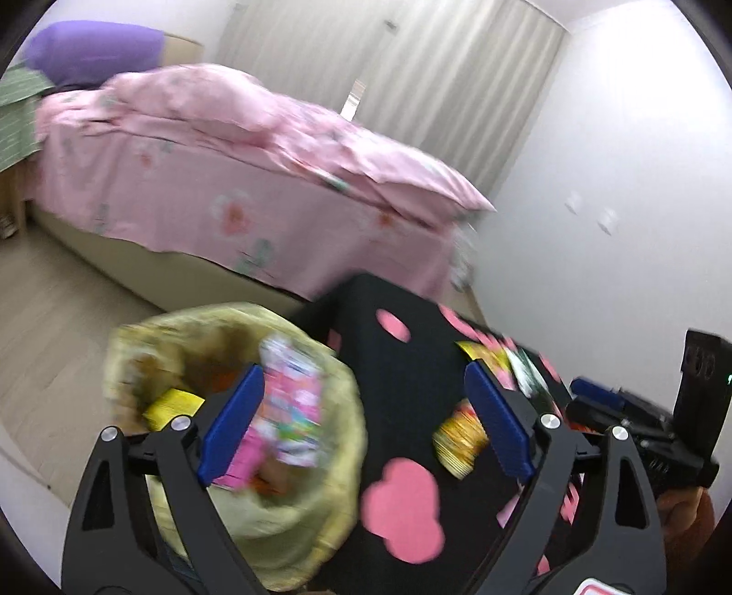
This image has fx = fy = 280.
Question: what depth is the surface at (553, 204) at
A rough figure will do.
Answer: 1275 millimetres

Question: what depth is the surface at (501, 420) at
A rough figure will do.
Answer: 76 millimetres

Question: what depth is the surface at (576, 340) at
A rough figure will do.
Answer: 885 millimetres

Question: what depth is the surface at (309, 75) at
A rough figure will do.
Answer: 1762 millimetres

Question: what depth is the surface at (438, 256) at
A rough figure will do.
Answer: 567 millimetres

